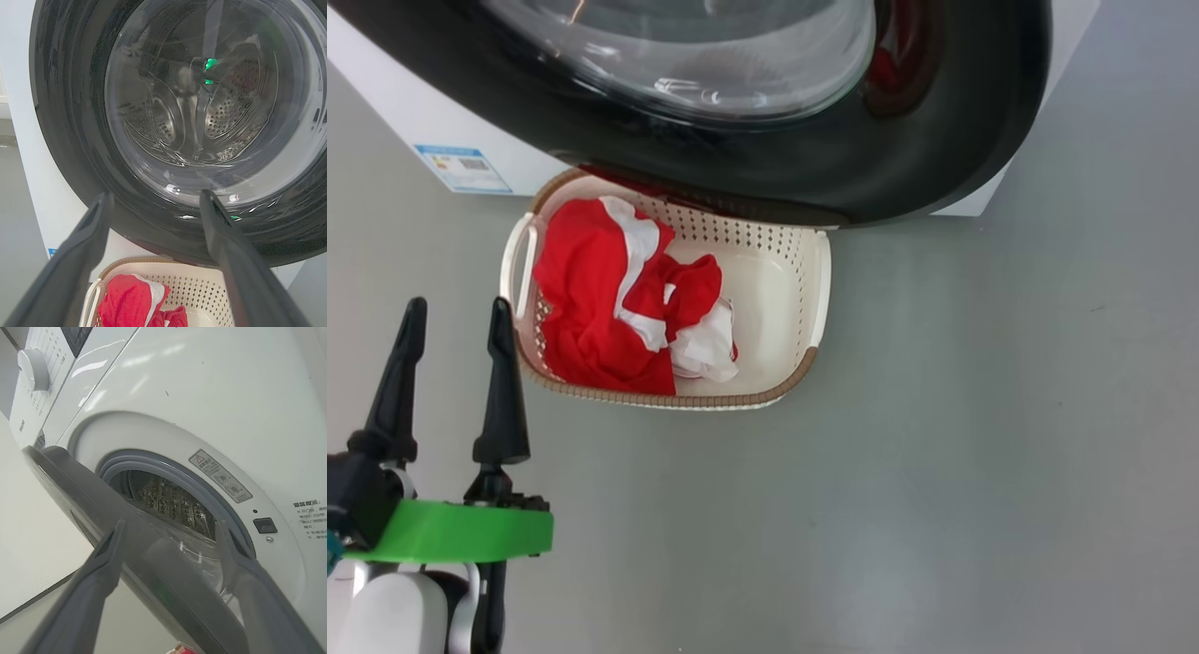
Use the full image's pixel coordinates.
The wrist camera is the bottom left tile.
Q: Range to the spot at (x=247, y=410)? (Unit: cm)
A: 17.1 centimetres
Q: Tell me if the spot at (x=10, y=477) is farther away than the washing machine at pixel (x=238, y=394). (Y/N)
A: Y
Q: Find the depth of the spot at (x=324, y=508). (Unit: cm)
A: 18.5 centimetres
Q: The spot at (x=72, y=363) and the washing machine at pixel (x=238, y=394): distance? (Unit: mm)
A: 198 millimetres
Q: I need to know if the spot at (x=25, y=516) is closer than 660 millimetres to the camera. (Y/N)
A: N
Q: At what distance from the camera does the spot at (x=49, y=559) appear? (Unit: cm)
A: 160.4 centimetres
